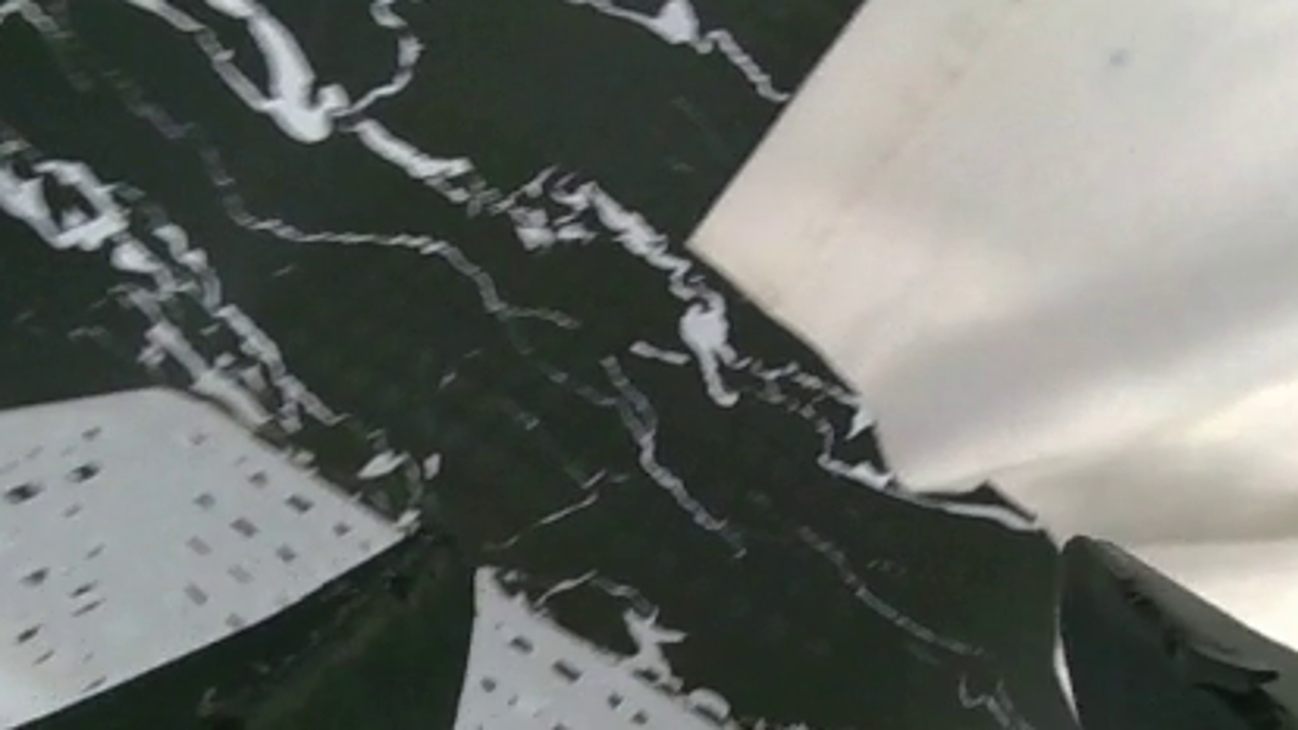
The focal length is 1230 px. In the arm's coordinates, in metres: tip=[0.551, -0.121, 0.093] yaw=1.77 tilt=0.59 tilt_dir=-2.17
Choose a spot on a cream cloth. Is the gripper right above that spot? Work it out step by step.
Cream cloth: at (1280, 189)
Going straight down, the gripper lands at: (955, 350)
Gap right in the picture ≈ 0.047 m
Gap up in the picture ≈ 0.034 m
Picture right, in the arm's axes = (cos(yaw), sin(yaw)) = (cos(1.77), sin(1.77)) = (-0.198, 0.980)
Picture up, in the arm's axes = (-sin(yaw), cos(yaw)) = (-0.980, -0.198)
Move = gap right × picture right + gap up × picture up = 0.047 × (-0.198, 0.980) + 0.034 × (-0.980, -0.198) = (-0.043, 0.039) m
Goal = tip + move = (0.551, -0.121) + (-0.043, 0.039) = (0.508, -0.082) m
Distance to move = √((-0.043)² + 0.039²) = 0.058 m
Lined up (within 0.02 m)? 0.058 ≥ 0.02, so no
